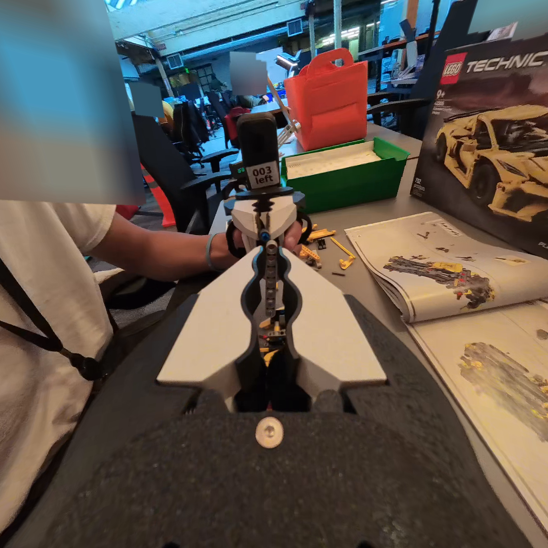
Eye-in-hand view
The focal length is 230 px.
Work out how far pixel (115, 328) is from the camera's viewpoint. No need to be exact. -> The image puts pixel (115, 328) at a depth of 51 cm.
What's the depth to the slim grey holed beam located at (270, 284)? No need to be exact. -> The image puts the slim grey holed beam located at (270, 284) at a depth of 16 cm.
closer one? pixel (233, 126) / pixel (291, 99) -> The nearer to the camera, of pixel (233, 126) and pixel (291, 99), is pixel (291, 99).
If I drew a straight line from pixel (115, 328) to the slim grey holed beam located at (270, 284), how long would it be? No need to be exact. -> The straight-line distance between pixel (115, 328) and the slim grey holed beam located at (270, 284) is 52 cm.
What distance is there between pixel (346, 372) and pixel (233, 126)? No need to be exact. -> Measured point to point, pixel (346, 372) and pixel (233, 126) are 339 cm apart.
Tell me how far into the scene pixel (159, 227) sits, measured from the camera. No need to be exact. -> From the lens, pixel (159, 227) is about 259 cm away.
